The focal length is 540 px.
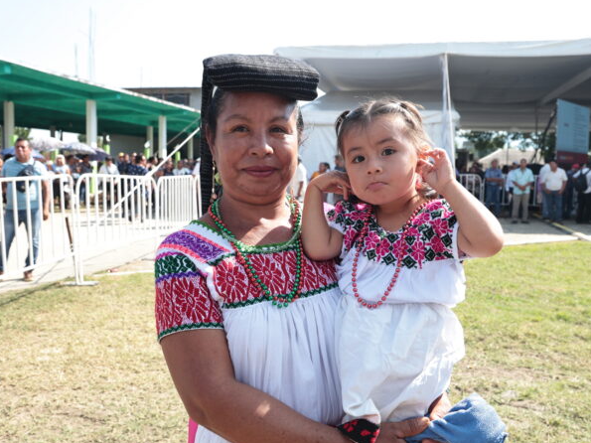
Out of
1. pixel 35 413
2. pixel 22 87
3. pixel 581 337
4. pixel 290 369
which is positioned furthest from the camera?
pixel 22 87

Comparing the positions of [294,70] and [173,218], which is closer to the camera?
[294,70]

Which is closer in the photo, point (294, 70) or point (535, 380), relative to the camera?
point (294, 70)

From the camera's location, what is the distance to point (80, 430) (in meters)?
3.19

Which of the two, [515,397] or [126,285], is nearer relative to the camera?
[515,397]

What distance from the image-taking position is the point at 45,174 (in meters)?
7.76

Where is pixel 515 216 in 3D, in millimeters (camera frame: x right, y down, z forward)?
(5953, -148, 14538)

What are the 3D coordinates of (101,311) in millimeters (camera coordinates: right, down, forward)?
(-2010, 935, 5669)

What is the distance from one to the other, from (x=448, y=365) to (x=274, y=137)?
2.65 ft

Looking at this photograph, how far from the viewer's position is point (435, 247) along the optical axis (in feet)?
5.08

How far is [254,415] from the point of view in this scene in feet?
4.19

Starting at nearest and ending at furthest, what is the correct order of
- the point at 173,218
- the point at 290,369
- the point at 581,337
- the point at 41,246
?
1. the point at 290,369
2. the point at 581,337
3. the point at 41,246
4. the point at 173,218

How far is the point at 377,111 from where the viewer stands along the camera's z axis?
162 cm

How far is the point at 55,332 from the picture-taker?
500cm

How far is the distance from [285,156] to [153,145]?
32038 mm

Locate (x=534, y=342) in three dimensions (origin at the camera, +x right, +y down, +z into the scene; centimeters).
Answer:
(200, 101, 446)

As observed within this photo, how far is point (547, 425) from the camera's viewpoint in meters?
3.09

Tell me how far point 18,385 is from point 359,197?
3.29 metres

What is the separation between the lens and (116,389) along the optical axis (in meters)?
3.74

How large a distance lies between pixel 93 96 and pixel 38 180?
12.5 meters

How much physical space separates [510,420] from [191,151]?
2847cm

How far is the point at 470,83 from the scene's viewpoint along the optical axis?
17448 mm

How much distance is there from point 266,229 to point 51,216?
5.53 m
